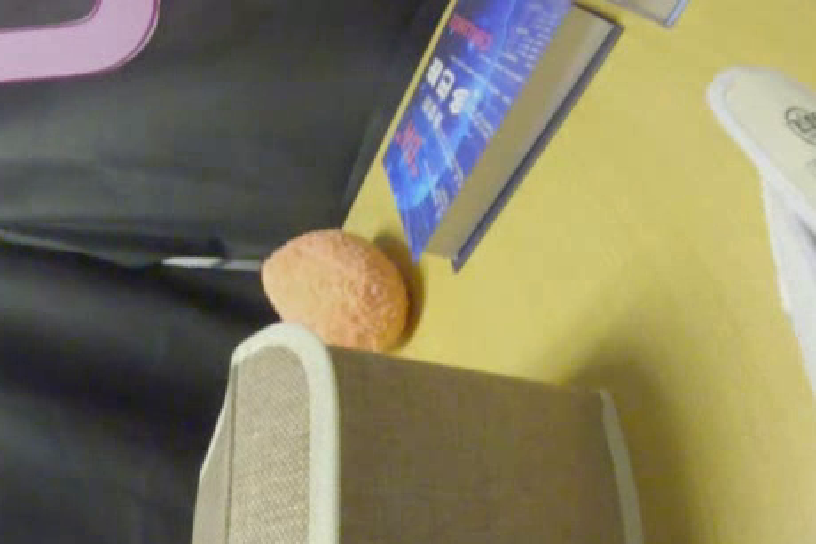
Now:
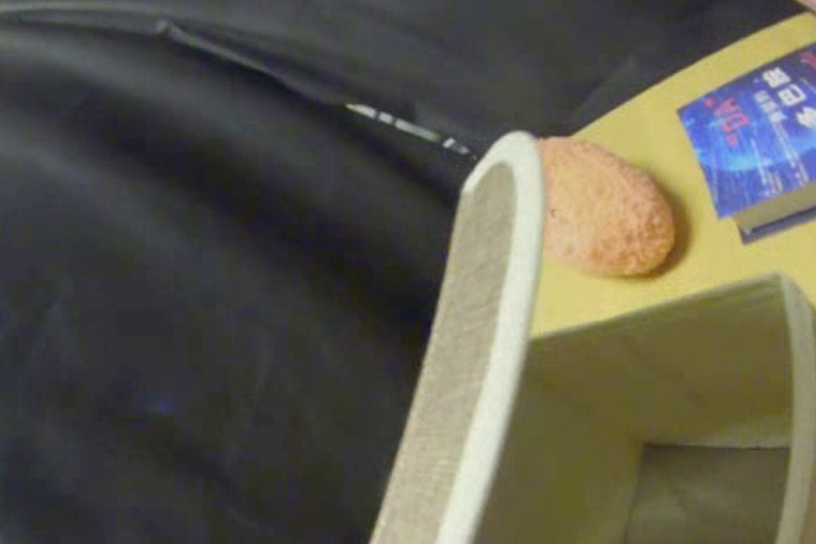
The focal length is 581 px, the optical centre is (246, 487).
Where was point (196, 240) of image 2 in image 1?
[53, 437]
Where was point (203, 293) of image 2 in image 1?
[69, 482]
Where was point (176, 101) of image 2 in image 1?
[10, 314]
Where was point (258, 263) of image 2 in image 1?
[108, 444]
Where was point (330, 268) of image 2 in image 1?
[172, 431]
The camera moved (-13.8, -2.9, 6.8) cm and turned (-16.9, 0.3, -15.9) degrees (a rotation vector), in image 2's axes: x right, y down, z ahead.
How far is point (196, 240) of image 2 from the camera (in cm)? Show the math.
Match in image 1: (53, 437)
Lens distortion: too large to triangulate
Depth by eye ≈ 58.8 cm
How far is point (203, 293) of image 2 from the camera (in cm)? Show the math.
Match in image 1: (69, 482)
Lens distortion: too large to triangulate
Depth by eye ≈ 59.0 cm
